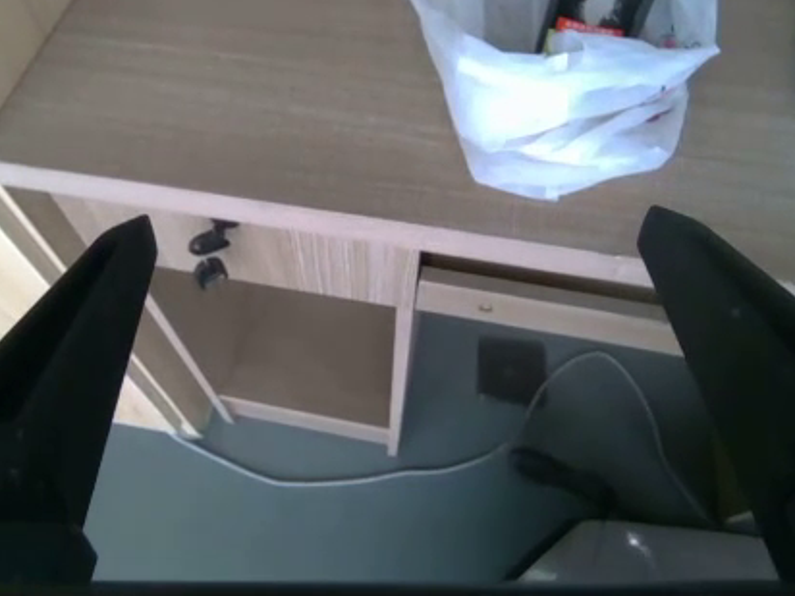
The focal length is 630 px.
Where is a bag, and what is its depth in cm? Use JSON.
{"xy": [570, 114], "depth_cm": 34.8}
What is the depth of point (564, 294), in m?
0.455
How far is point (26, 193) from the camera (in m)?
0.487
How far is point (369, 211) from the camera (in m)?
0.394
